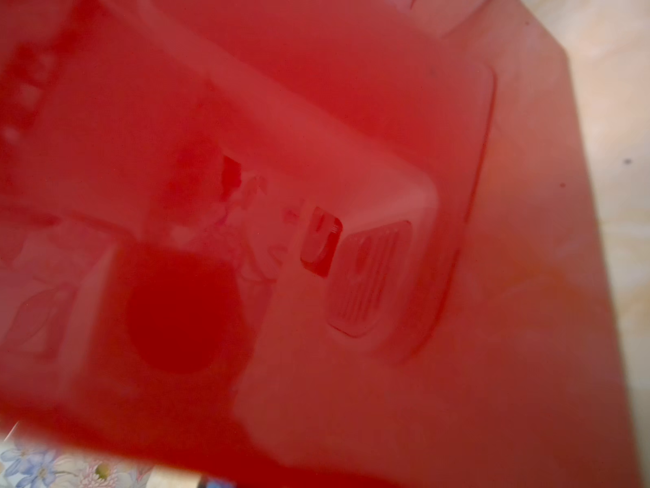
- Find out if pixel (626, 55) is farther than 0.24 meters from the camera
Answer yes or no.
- No
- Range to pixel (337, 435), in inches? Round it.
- Approx. 3 inches
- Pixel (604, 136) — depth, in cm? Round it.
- Approx. 10 centimeters
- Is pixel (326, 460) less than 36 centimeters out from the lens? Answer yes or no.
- Yes
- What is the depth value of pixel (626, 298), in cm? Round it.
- Approx. 9 centimeters
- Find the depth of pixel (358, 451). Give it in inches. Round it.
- Approx. 5 inches
